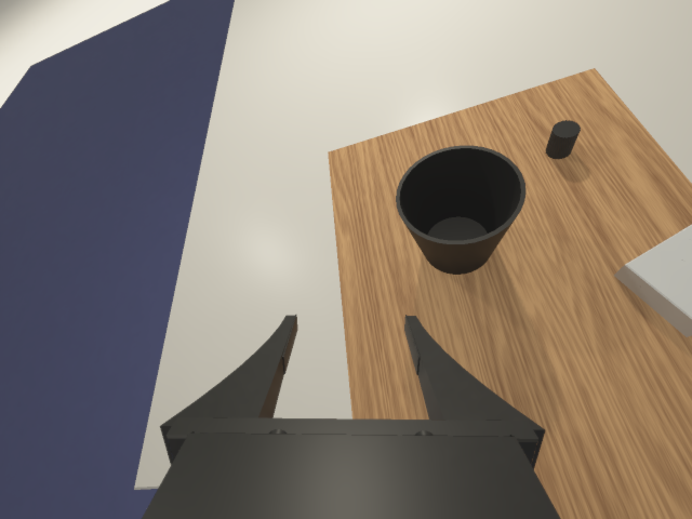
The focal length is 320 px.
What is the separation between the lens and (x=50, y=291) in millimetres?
1913

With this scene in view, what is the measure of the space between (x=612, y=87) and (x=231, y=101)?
0.53 meters

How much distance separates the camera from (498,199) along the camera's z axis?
25.6 cm

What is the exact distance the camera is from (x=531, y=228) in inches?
11.20

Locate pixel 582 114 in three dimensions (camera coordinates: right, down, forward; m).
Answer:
(0.242, -0.149, 0.322)

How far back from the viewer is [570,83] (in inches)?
13.54

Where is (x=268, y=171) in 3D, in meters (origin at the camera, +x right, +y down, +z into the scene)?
(-0.105, -0.120, 0.429)

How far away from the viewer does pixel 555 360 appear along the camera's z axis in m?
0.23

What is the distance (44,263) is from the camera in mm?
2064

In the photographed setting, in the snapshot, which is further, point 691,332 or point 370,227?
point 370,227

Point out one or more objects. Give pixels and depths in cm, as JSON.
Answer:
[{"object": "cap", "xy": [562, 138], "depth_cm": 28.7}, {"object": "cup", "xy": [460, 204], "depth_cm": 29.4}]

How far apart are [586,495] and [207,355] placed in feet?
1.07

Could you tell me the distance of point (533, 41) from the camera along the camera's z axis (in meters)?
0.39

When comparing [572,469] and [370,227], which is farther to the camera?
[370,227]

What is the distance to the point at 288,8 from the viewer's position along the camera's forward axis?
63.8 cm

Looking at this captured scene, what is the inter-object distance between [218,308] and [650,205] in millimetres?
416

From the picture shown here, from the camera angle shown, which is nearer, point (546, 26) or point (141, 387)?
point (546, 26)

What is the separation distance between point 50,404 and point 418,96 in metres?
2.09
